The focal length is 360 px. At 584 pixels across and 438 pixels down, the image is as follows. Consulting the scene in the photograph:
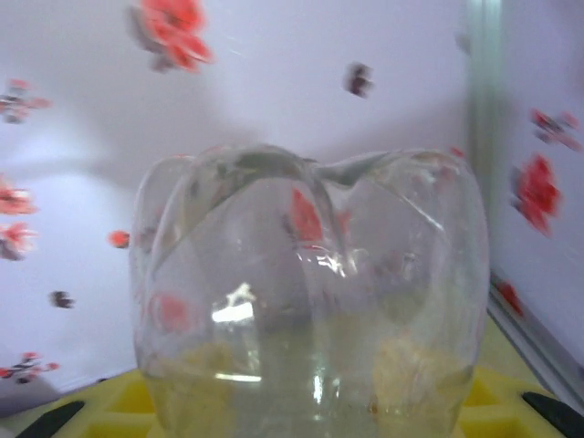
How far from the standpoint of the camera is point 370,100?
1.643 ft

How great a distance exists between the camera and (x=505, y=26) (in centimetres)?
43.7

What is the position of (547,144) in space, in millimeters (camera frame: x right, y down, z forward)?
(311, -92, 432)

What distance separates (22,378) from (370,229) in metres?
0.787

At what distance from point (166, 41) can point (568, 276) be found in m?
0.598

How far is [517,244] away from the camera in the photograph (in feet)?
1.834

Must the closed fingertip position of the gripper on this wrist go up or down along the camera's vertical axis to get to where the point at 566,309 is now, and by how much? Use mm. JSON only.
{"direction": "down", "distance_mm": 91}

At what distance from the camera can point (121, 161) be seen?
0.499 meters

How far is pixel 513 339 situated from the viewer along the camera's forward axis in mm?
563

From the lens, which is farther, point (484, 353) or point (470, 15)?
point (484, 353)

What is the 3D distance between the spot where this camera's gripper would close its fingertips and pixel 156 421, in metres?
0.042

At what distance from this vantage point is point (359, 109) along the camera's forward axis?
0.506 m

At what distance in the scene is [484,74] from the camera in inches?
18.91

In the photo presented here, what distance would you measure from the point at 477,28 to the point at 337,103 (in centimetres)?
20.1

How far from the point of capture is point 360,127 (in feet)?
1.708

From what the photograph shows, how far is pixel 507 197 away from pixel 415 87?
8.91 inches

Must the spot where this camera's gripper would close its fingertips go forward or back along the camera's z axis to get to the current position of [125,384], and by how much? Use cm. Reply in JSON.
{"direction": "back", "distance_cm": 2.4}

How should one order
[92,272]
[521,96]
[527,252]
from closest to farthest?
[521,96] < [527,252] < [92,272]

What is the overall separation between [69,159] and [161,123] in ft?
0.457

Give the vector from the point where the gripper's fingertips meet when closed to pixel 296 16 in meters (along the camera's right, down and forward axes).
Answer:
(0.000, -0.285, 0.340)

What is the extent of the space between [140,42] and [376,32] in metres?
0.294

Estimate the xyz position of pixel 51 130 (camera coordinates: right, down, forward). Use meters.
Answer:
(-0.320, -0.118, 0.463)

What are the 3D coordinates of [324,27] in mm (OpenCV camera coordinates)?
(37, -241, 443)

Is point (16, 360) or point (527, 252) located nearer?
point (527, 252)

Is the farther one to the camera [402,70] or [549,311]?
[549,311]

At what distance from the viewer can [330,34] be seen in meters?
0.448

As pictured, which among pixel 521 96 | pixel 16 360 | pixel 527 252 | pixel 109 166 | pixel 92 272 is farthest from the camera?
pixel 16 360
